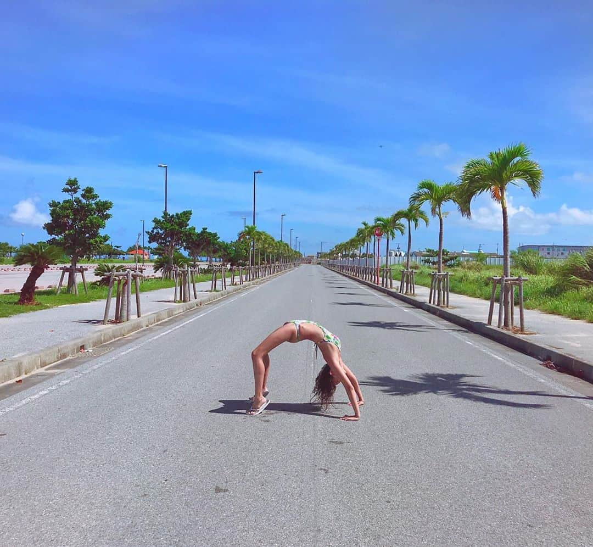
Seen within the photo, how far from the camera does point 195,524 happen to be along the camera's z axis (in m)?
3.93

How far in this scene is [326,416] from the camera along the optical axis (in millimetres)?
6574

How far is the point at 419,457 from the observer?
530 centimetres

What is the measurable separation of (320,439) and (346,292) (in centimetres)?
2740

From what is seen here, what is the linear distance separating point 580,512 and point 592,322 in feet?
43.7

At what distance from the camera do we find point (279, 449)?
17.8ft

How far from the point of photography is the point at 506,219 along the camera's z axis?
606 inches

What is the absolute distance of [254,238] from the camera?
54.7 metres

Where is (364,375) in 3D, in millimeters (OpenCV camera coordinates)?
(969, 1456, 8922)

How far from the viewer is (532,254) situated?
41.9 metres

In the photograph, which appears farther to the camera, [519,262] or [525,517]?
[519,262]

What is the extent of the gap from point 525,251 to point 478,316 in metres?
28.7

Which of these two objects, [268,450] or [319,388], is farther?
[319,388]

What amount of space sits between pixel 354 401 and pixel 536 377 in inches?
163

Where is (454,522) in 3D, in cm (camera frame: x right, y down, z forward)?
(102, 160, 403)

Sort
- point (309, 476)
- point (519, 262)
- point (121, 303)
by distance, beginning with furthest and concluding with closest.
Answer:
point (519, 262) → point (121, 303) → point (309, 476)

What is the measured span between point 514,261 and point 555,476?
41100 mm

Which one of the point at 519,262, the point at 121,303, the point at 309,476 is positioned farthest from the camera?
the point at 519,262

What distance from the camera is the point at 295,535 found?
3.79 m

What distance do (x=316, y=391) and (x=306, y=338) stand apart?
0.70 metres

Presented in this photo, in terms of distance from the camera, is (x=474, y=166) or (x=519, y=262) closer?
(x=474, y=166)

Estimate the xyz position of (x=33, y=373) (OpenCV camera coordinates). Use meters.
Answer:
(-3.84, 1.45, 9.11)

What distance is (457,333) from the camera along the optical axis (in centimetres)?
1494
